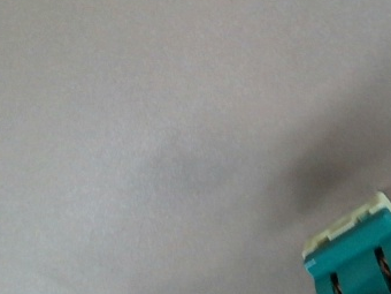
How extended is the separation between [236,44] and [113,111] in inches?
2.68

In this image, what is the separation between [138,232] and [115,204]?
0.72 inches

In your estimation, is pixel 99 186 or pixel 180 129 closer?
pixel 180 129

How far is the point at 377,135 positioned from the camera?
7.19 inches

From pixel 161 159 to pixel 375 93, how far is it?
4.06 inches

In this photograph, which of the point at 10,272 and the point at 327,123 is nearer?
the point at 327,123

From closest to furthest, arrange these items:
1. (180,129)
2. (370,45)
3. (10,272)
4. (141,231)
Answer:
(370,45) < (180,129) < (141,231) < (10,272)

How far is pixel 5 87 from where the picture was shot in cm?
23.8

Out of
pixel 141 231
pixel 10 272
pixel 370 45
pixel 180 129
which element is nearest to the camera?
pixel 370 45

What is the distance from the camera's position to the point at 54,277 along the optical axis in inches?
10.32

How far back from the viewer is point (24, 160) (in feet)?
0.81

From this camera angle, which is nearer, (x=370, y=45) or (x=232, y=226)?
(x=370, y=45)

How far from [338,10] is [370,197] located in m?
0.08

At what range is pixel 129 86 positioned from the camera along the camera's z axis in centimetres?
21.5

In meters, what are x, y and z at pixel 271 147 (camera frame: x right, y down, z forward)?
(0.035, 0.000, 0.200)

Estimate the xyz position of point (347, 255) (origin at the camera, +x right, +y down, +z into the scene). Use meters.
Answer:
(0.063, 0.045, 0.174)

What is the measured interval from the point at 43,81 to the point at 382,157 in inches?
6.44

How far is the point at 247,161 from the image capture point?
205mm

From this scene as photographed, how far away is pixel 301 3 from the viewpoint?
0.18 metres

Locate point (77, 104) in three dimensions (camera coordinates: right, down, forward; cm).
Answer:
(-5.6, -2.0, 22.7)

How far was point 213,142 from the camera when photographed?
0.684 feet

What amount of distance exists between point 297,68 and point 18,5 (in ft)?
0.43

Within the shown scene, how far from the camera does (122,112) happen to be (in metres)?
0.22
